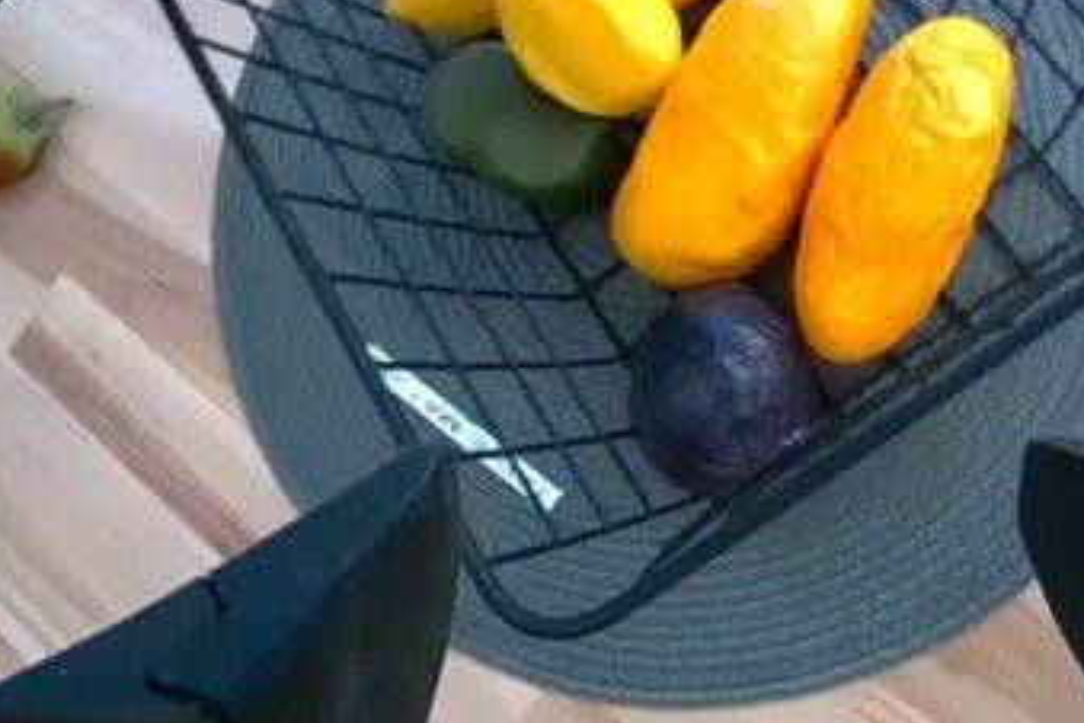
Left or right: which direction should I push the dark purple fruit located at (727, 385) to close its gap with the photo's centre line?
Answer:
left
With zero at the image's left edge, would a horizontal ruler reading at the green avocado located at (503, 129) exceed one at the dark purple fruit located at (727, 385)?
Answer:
no
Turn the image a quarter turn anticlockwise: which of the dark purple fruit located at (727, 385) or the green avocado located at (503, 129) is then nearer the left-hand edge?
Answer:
the green avocado
